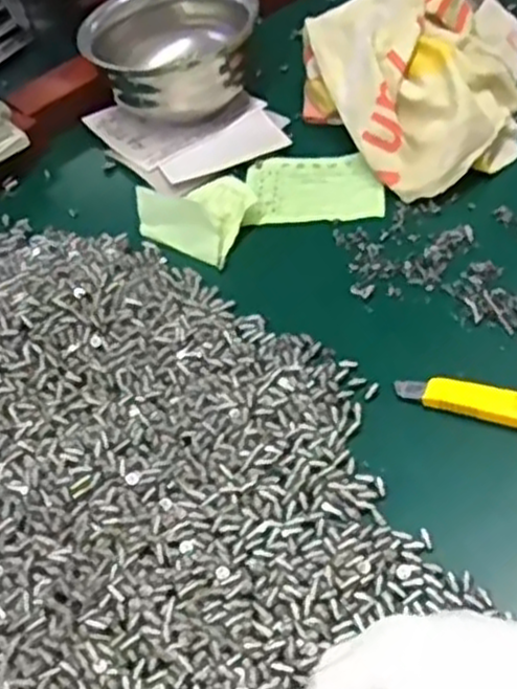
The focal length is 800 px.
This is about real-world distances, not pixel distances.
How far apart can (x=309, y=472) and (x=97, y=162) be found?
315 mm

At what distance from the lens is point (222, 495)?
392 mm

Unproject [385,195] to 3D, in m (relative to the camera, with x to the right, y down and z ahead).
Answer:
(0.082, -0.095, 0.520)

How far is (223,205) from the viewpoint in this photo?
52.3 cm

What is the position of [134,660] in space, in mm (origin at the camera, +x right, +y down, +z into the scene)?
(-54, 138, 346)

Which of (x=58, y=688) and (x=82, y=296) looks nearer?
(x=58, y=688)

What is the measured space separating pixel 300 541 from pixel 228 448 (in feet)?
0.214

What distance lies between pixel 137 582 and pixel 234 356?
13.6 cm

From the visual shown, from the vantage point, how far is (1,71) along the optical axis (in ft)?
2.319

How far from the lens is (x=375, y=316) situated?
1.502 ft

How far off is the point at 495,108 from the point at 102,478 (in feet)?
1.104

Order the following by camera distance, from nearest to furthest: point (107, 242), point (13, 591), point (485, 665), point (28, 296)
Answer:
point (485, 665) < point (13, 591) < point (28, 296) < point (107, 242)

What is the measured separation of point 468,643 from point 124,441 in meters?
0.224

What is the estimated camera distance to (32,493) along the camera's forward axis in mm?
401

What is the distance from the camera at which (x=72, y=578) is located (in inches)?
14.56

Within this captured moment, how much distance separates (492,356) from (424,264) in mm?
76

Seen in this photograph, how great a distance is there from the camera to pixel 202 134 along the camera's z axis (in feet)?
1.975

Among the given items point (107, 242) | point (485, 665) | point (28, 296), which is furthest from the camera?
point (107, 242)

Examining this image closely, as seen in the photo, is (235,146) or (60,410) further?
(235,146)

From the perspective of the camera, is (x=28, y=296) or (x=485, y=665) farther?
(x=28, y=296)

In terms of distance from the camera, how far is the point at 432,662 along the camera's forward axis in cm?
23.4

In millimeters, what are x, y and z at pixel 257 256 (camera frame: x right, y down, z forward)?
(0, -55, 511)

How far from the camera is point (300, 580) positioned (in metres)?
0.355
